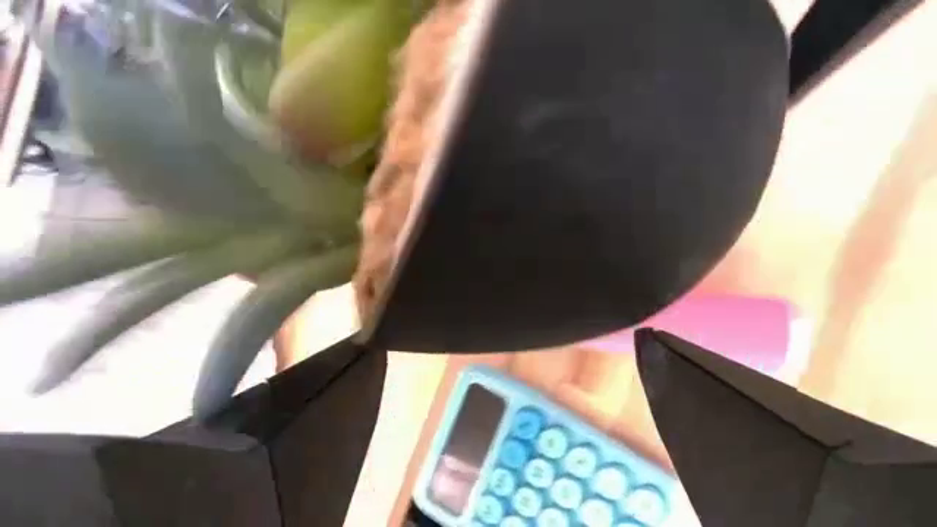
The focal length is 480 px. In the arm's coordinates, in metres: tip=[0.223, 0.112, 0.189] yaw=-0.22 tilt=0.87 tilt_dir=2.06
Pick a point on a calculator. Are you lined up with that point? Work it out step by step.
Calculator: pixel (524, 469)
Going straight down, the gripper lands at: (516, 351)
Gap right in the image ≈ -0.129 m
Gap up in the image ≈ -0.057 m
Image right, in the arm's axes = (cos(yaw), sin(yaw)) = (cos(-0.22), sin(-0.22)) = (0.976, -0.218)
Image up, in the arm's axes = (-sin(yaw), cos(yaw)) = (0.218, 0.976)
Move = gap right · image right + gap up · image up = -0.129 · (0.976, -0.218) + (-0.057) · (0.218, 0.976) = (-0.138, -0.028) m
Target = tip + move = (0.223, 0.112) + (-0.138, -0.028) = (0.085, 0.084) m
Length of the move = √((-0.138)² + (-0.028)²) = 0.141 m
Lined up (within 0.02 m)? 0.141 ≥ 0.02, so no
